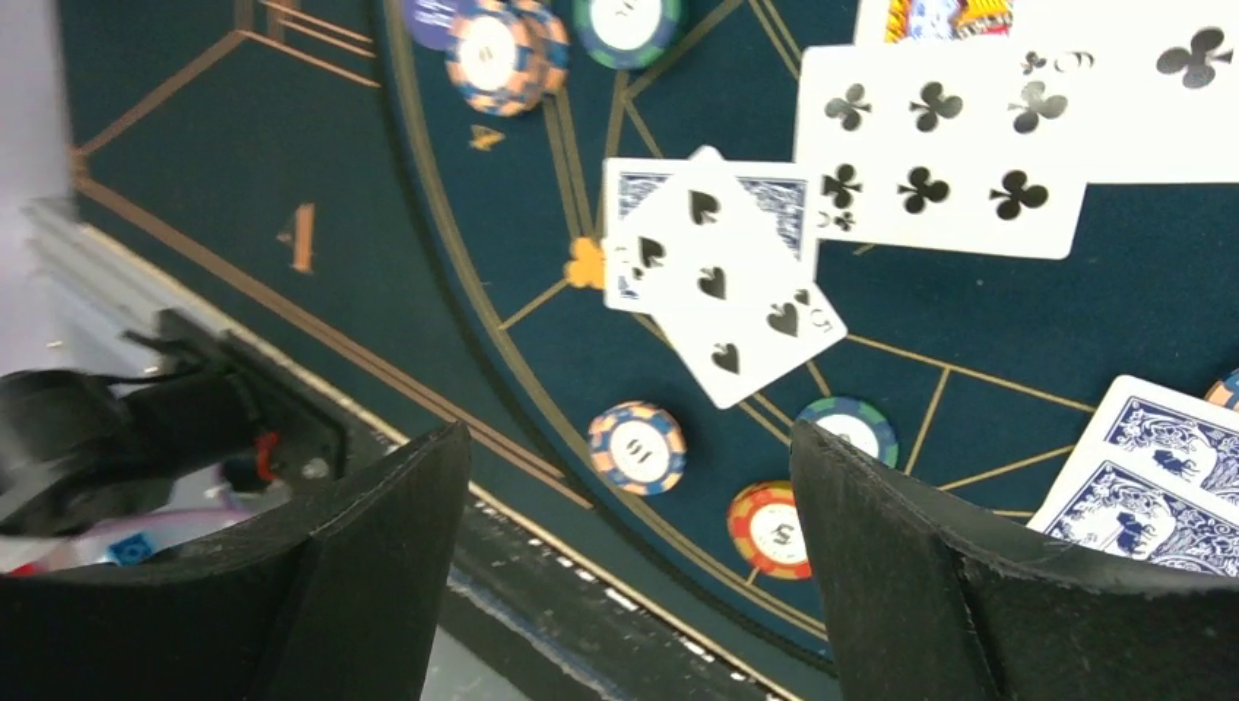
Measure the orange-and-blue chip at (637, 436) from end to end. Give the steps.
True size ≈ 4.2 cm
Edge pixels: (637, 400), (637, 494)
Size in the image = 494 - 400 = 94 px
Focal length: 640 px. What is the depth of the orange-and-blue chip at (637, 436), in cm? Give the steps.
Distance = focal length × true size / size in the image = 640 × 4.2 / 94 = 28.6 cm
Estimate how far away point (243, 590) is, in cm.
6.5
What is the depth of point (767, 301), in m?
0.25
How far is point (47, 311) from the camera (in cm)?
56.6
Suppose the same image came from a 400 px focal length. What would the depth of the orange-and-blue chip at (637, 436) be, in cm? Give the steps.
Distance = focal length × true size / size in the image = 400 × 4.2 / 94 = 17.9 cm
